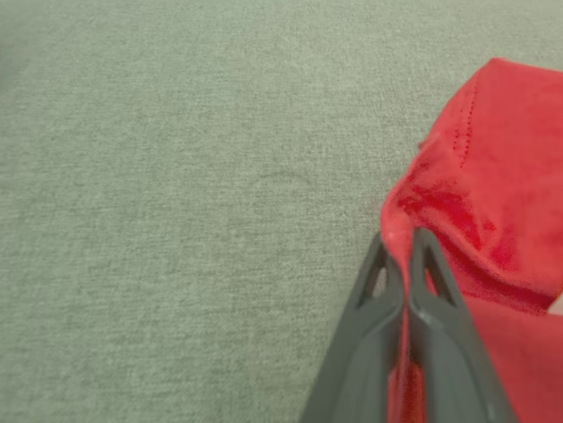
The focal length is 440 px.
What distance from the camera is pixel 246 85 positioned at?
0.211 m

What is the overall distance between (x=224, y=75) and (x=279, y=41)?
0.134ft

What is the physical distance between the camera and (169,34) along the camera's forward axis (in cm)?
25.2

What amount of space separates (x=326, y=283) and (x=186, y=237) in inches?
1.98

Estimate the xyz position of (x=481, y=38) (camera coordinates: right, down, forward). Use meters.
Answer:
(0.112, -0.099, 0.230)

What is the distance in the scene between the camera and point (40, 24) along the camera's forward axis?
0.275 meters

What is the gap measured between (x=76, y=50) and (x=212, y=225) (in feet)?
0.479

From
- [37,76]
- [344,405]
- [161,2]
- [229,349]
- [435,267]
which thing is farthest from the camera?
[161,2]

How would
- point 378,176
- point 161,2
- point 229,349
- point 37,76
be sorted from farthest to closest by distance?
point 161,2
point 37,76
point 378,176
point 229,349

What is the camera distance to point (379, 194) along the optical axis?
0.160 meters

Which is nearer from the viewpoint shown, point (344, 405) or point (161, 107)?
point (344, 405)

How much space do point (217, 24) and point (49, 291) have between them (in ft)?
0.554

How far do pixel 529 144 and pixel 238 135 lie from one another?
114mm

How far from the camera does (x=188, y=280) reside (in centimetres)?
14.9

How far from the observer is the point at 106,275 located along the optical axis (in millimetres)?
155

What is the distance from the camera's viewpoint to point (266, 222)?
15.8 centimetres

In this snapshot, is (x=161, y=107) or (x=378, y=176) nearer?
(x=378, y=176)

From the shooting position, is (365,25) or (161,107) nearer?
(161,107)

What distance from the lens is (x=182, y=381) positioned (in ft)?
0.431

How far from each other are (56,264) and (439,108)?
6.14 inches

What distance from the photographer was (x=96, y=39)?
255mm

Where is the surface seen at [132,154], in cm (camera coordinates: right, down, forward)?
(-5.6, -2.2, 18.8)

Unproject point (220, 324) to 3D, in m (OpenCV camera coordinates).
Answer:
(-0.017, 0.033, 0.139)
